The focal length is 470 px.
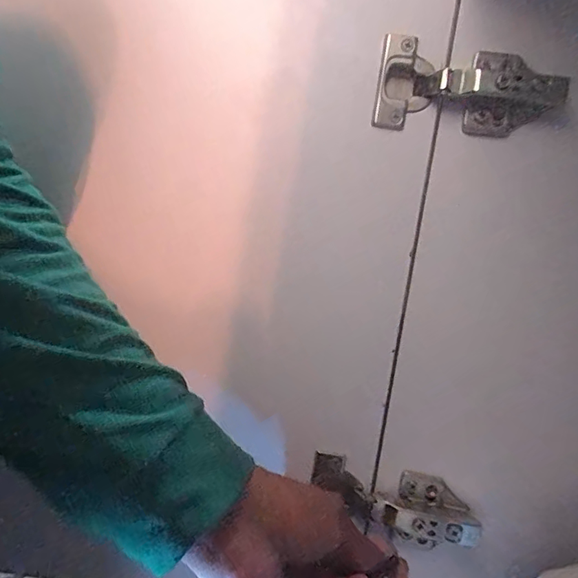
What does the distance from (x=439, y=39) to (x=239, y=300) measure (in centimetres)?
22.6

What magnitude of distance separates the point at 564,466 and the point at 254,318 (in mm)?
219

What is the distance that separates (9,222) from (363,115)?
22.9 centimetres

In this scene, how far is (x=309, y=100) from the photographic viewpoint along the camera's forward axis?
32.6 cm

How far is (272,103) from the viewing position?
330 millimetres

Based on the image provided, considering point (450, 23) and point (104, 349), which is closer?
point (104, 349)

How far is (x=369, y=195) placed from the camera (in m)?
0.33

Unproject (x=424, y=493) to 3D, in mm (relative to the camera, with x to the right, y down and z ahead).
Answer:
(98, 149, 344)

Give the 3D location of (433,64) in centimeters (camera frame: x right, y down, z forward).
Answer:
(9.8, -15.2, 32.1)

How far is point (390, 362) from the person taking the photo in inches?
13.30

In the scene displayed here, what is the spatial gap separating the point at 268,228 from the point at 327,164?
6.1 cm

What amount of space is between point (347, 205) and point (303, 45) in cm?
11.5

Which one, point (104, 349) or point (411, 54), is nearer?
point (104, 349)

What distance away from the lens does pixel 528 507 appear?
31.6 centimetres

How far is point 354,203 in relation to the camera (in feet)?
1.08

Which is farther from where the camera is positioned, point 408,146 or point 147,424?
point 408,146

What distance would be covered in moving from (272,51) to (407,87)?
0.10 meters

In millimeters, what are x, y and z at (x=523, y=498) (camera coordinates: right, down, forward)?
(157, 140, 318)

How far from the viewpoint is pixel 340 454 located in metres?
0.35

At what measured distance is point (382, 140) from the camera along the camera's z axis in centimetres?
32.8

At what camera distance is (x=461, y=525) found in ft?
1.05
